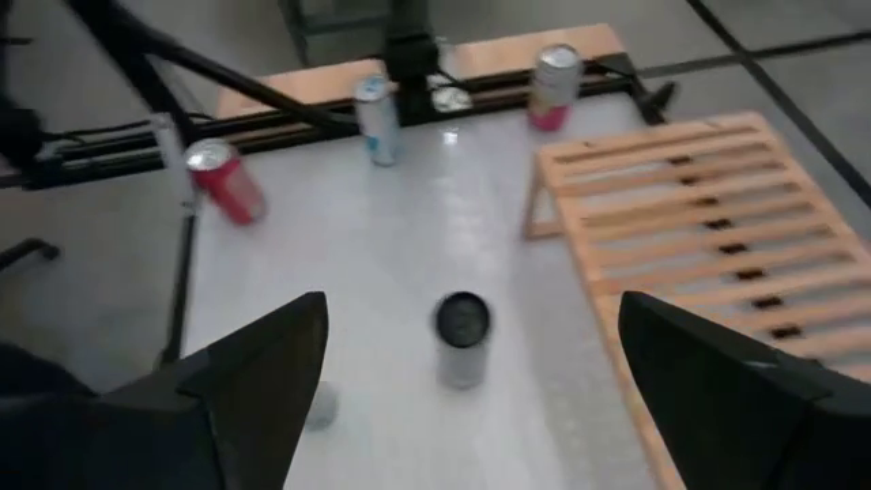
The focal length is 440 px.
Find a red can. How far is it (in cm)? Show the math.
Position in the image: (212, 161)
Edges: (200, 141), (250, 222)
Span in pixels = sqrt((250 - 200)^2 + (222 - 141)^2) = 95 px
Physical span ≈ 12.9 cm
Distance from the camera = focal length * physical span / span in pixels = 440 * 12.9 / 95 = 59.7 cm
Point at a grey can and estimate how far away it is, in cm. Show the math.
Position in the image: (464, 327)
Edges: (438, 340), (487, 340)
Span in pixels = 487 - 438 = 49 px
Physical span ≈ 4.3 cm
Distance from the camera = focal length * physical span / span in pixels = 440 * 4.3 / 49 = 38.6 cm
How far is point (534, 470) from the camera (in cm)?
47.1
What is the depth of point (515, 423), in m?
0.496
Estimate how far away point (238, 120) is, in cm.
73.0
